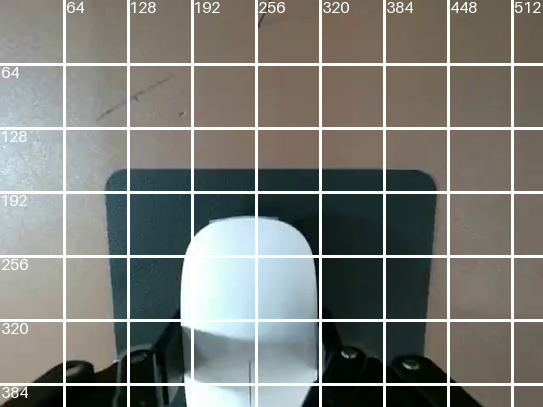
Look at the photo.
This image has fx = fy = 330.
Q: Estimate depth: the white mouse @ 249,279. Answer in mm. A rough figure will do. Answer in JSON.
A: {"estimate_mm": 134}
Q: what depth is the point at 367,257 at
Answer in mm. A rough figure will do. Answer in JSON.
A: {"estimate_mm": 163}
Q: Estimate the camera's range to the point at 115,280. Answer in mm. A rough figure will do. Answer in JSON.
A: {"estimate_mm": 171}
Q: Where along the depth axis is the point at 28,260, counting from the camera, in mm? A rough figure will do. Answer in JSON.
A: {"estimate_mm": 172}
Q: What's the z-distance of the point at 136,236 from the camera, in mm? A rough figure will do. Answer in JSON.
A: {"estimate_mm": 167}
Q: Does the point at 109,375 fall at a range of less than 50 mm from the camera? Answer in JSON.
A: {"estimate": false}
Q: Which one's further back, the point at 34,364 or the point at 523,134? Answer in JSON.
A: {"estimate": "point at 34,364"}
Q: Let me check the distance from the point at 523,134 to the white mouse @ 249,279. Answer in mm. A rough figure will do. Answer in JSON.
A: {"estimate_mm": 142}
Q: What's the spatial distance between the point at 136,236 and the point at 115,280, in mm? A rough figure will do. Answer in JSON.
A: {"estimate_mm": 27}
